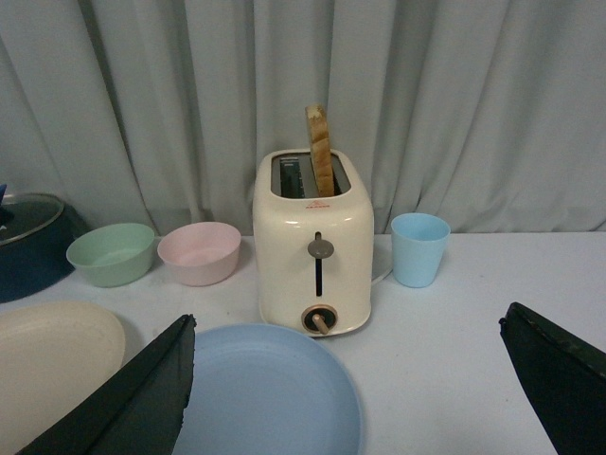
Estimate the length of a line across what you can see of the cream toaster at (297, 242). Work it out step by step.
Actual size ~ 12.2 cm
Endpoints: (255, 242), (372, 242)
Size in pixels = 372 - 255 = 117 px
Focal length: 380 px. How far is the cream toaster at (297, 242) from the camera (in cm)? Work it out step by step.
Distance from the camera = focal length * actual size / size in pixels = 380 * 12.2 / 117 = 39.6 cm
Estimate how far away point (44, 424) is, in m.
0.350
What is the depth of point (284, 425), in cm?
34.4
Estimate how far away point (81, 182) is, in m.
0.560
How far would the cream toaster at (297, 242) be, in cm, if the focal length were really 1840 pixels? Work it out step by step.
Distance from the camera = focal length * actual size / size in pixels = 1840 * 12.2 / 117 = 191.9 cm
